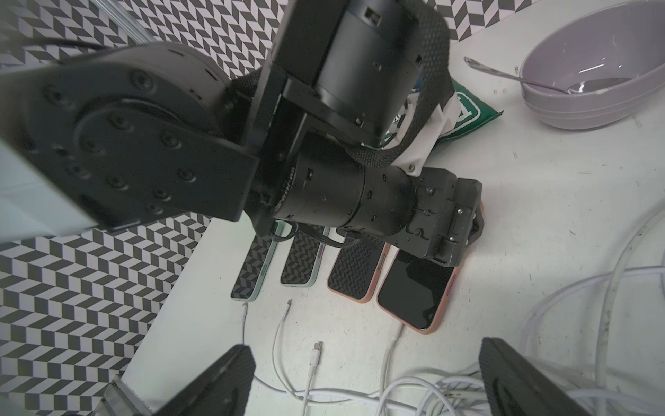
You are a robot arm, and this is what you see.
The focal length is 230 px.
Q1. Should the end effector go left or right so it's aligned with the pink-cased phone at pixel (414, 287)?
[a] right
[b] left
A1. [a] right

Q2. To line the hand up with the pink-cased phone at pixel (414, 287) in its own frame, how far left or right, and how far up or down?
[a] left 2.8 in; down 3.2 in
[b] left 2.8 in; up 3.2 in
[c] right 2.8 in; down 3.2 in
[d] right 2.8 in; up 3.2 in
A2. [c] right 2.8 in; down 3.2 in

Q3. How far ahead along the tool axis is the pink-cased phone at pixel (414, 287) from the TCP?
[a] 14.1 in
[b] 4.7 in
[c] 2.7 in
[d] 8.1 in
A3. [b] 4.7 in

